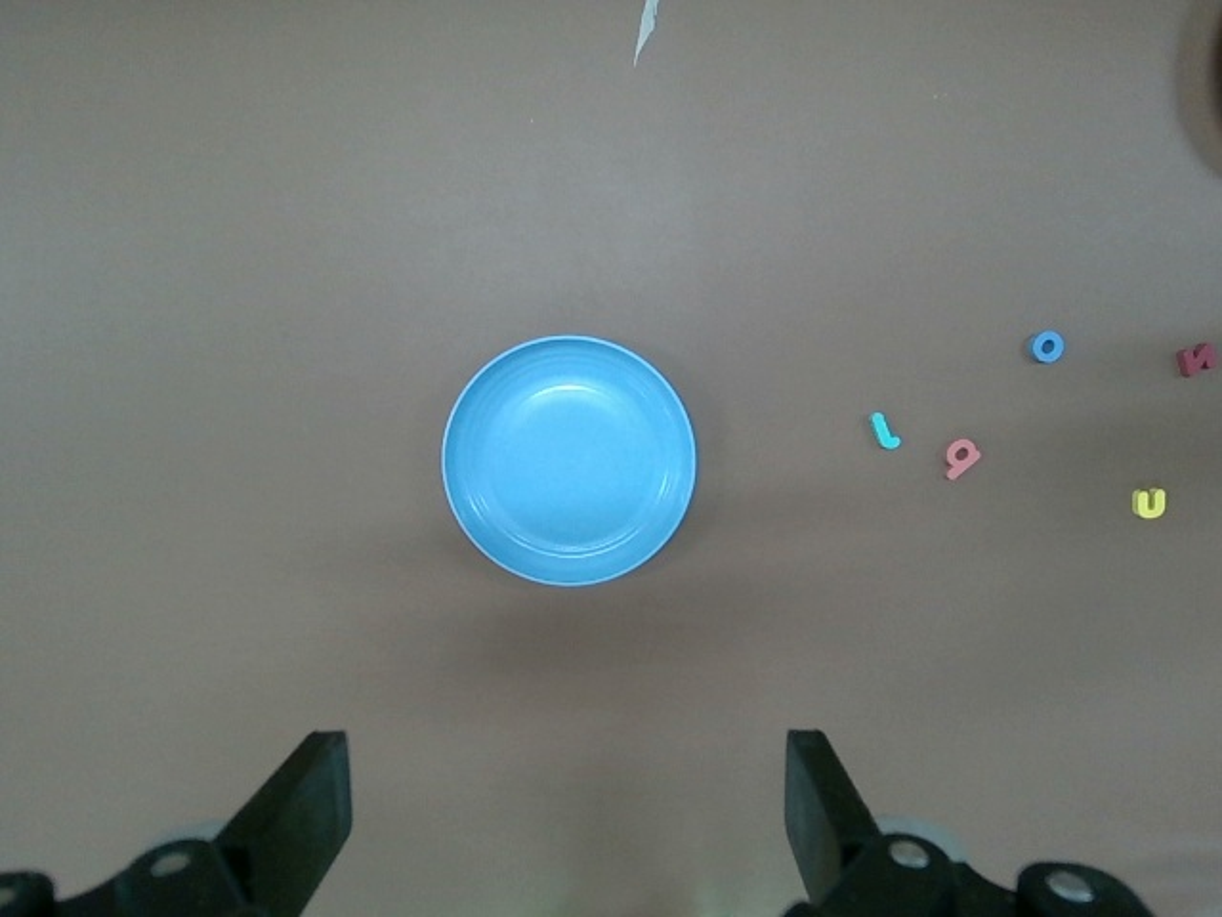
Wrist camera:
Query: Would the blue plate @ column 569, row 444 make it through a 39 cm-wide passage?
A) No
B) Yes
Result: B) Yes
